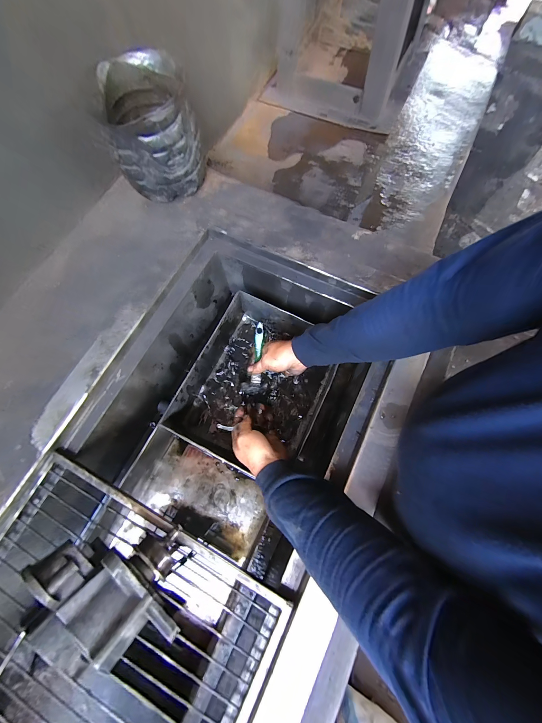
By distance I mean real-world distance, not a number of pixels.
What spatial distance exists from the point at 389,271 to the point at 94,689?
76.7cm

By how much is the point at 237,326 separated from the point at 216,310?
0.069m

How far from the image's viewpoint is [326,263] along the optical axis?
0.501m

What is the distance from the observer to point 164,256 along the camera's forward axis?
20.08 inches

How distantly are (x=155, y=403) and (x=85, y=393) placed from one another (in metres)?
0.173

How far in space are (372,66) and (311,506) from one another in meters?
1.124

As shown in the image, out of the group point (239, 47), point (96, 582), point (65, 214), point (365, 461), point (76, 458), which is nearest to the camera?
point (96, 582)

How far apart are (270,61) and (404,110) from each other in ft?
1.436

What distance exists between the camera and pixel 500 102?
926 mm

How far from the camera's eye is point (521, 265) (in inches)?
9.04

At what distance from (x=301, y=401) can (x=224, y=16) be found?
0.998m

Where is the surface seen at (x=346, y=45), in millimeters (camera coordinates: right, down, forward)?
(259, -1081, 896)

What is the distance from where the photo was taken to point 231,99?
0.857m

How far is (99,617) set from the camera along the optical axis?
0.281 m

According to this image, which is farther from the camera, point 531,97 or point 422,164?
point 531,97

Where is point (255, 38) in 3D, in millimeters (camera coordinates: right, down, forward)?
(-44, -909, 736)

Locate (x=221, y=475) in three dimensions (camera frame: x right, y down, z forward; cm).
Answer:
(-10.9, 25.1, 57.8)

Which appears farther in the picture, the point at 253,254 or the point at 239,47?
the point at 239,47

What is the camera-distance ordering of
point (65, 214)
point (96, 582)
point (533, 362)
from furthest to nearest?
point (65, 214)
point (96, 582)
point (533, 362)

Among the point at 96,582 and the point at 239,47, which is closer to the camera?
the point at 96,582

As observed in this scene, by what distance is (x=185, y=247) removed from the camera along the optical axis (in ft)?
1.708

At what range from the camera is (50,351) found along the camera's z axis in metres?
0.460

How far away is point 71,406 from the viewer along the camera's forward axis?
43.4 centimetres
